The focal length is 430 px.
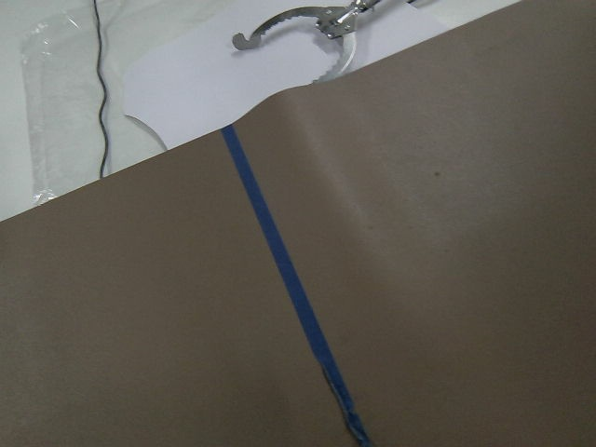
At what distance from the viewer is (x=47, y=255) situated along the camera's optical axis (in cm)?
30.8

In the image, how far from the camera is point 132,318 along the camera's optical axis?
28.5cm

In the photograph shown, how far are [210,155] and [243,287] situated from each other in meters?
0.110

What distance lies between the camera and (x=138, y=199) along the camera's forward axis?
12.68 inches

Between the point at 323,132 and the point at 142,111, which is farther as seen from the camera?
the point at 142,111

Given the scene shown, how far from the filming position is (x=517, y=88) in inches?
13.37

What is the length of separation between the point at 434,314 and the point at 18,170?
442 millimetres

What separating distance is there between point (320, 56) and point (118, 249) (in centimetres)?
30.4

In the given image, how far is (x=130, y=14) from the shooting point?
556mm

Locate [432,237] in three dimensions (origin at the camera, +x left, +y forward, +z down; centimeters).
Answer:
(-9.0, 29.2, 0.8)

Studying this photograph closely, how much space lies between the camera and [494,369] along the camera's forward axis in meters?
0.255

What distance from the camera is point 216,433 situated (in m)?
0.252

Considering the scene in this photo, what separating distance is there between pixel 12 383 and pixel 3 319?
1.74 inches

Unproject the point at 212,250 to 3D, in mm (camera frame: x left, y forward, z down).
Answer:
(59, 301, 17)

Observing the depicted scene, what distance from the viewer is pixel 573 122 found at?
32.2cm

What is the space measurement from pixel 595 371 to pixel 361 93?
248 mm

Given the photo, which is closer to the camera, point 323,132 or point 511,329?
point 511,329

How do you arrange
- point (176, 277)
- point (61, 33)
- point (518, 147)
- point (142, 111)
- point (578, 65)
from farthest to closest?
point (61, 33), point (142, 111), point (578, 65), point (518, 147), point (176, 277)

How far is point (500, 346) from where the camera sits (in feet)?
0.853

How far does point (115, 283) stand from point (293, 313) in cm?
12.4

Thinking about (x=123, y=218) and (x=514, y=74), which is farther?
(x=514, y=74)

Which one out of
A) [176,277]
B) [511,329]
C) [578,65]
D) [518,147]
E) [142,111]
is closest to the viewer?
[511,329]

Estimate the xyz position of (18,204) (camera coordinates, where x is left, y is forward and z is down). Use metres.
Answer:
(0.284, 0.438, -0.022)
